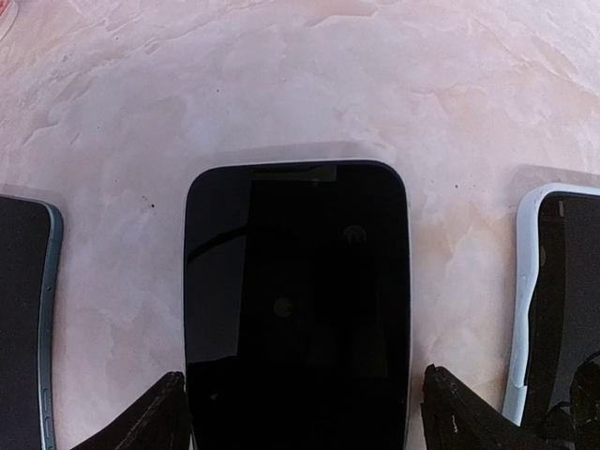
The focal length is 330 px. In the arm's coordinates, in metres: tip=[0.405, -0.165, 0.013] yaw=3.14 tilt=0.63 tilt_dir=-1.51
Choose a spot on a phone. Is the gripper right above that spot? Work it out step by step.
Phone: at (297, 300)
Spot straight below the gripper: (305, 389)
Offset right in the picture ≈ -0.001 m
Offset up in the picture ≈ 0.028 m
Picture right, in the arm's axes = (cos(yaw), sin(yaw)) = (cos(3.14), sin(3.14)) = (-1.000, 0.002)
Picture up, in the arm's axes = (-sin(yaw), cos(yaw)) = (-0.002, -1.000)
Move = offset right × picture right + offset up × picture up = -0.001 × (-1.000, 0.002) + 0.028 × (-0.002, -1.000) = (0.001, -0.028) m
Goal = tip + move = (0.405, -0.165) + (0.001, -0.028) = (0.406, -0.193) m
Distance to move = √(0.001² + (-0.028)²) = 0.028 m
Lined up (within 0.02 m)? 0.028 ≥ 0.02, so no
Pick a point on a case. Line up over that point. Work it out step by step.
Case: at (522, 310)
Spot straight below the gripper: (305, 389)
Offset right in the picture ≈ 0.072 m
Offset up in the picture ≈ 0.020 m
Picture right, in the arm's axes = (cos(yaw), sin(yaw)) = (cos(3.14), sin(3.14)) = (-1.000, 0.002)
Picture up, in the arm's axes = (-sin(yaw), cos(yaw)) = (-0.002, -1.000)
Move = offset right × picture right + offset up × picture up = 0.072 × (-1.000, 0.002) + 0.020 × (-0.002, -1.000) = (-0.072, -0.020) m
Goal = tip + move = (0.405, -0.165) + (-0.072, -0.020) = (0.333, -0.185) m
Distance to move = √((-0.072)² + (-0.020)²) = 0.075 m
Lined up before moving (within 0.02 m)? 0.075 ≥ 0.02, so no
